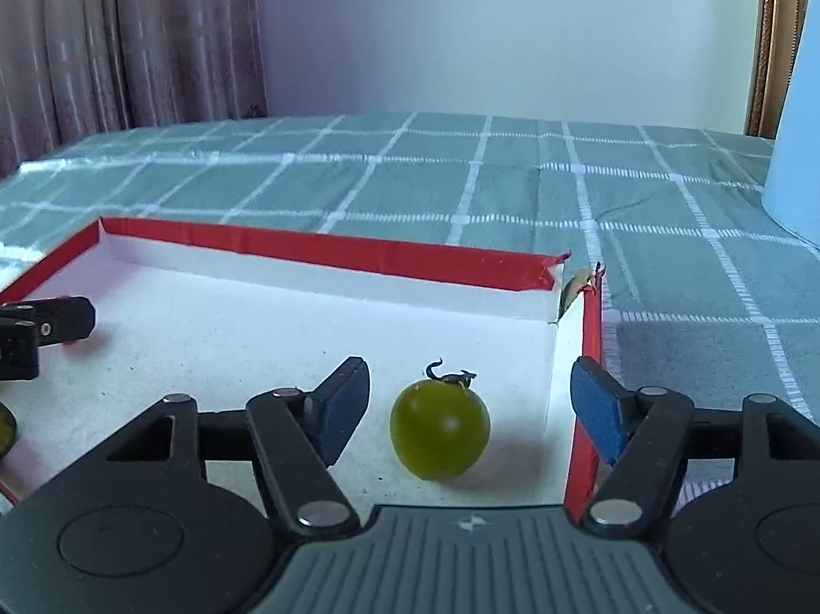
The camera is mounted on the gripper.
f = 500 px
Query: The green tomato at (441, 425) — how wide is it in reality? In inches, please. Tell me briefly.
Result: To grasp the green tomato at (441, 425), the gripper must open about 1.2 in.
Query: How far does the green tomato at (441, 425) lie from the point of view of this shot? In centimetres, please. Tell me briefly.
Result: The green tomato at (441, 425) appears at a camera distance of 13.4 cm.
